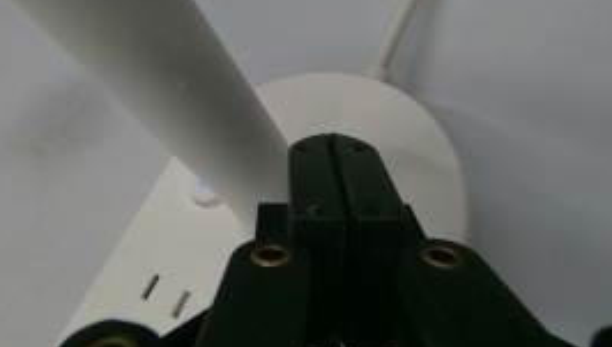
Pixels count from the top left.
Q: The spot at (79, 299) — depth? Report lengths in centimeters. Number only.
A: 18.9
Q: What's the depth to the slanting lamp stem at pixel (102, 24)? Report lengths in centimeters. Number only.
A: 7.0
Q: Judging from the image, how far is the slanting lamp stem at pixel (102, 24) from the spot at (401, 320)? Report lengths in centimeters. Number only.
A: 6.1
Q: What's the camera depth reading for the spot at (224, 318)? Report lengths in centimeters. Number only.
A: 5.8
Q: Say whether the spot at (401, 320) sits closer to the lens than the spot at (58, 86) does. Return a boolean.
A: True
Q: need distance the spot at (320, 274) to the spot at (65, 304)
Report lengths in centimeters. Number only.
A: 15.3
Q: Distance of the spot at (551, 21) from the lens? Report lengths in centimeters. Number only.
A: 18.1
